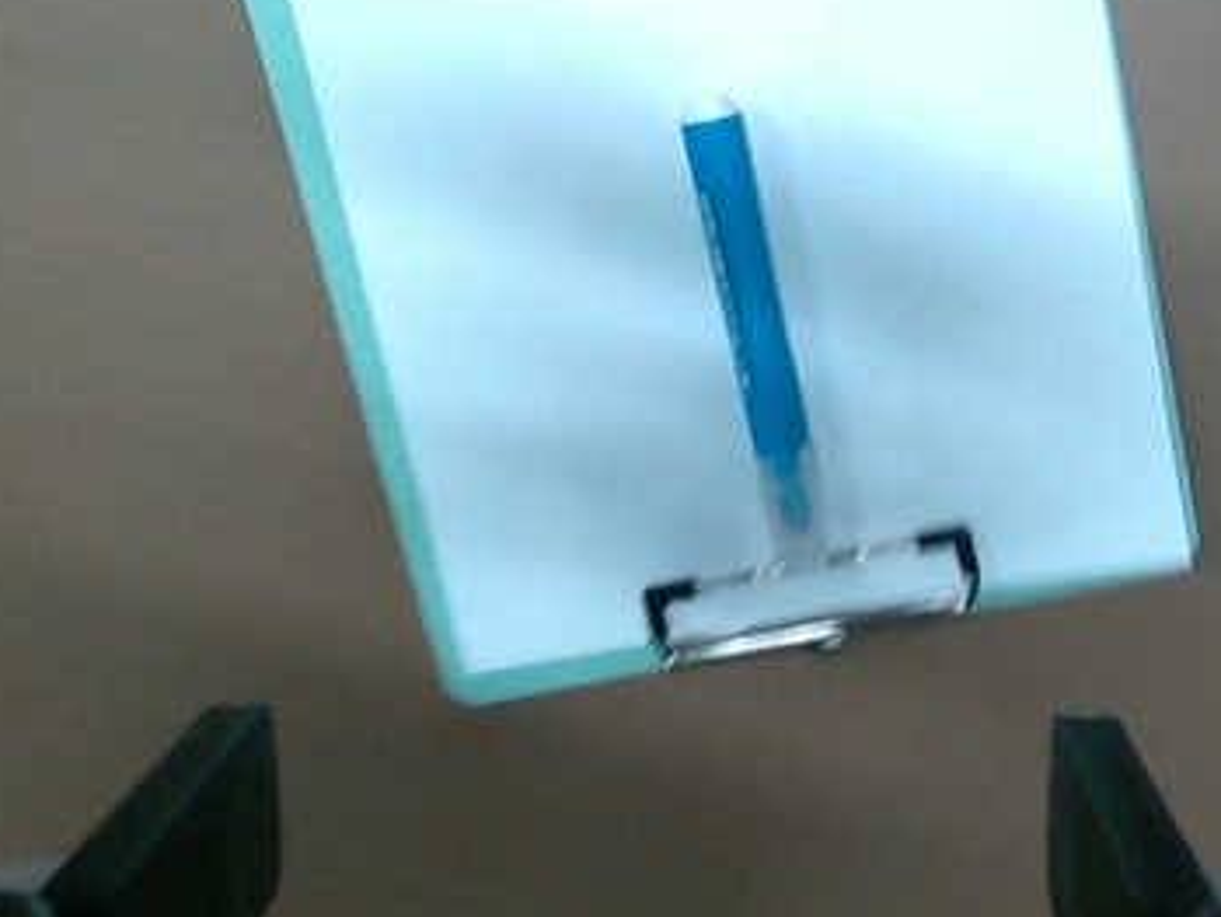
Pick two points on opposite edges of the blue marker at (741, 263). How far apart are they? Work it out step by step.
Physical size: about 13.0 cm
Edges: (706, 98), (803, 551)
Size in the image = sqrt((803 - 706)^2 + (551 - 98)^2) = 463 px
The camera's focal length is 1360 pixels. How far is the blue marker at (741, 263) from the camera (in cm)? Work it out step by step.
Depth = focal length * physical size / size in the image = 1360 * 13.0 / 463 = 38.2 cm
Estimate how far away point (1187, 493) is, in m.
0.378
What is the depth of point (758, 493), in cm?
38.0
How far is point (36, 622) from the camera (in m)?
0.397
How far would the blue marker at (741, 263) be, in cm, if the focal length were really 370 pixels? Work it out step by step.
Depth = focal length * physical size / size in the image = 370 * 13.0 / 463 = 10.4 cm
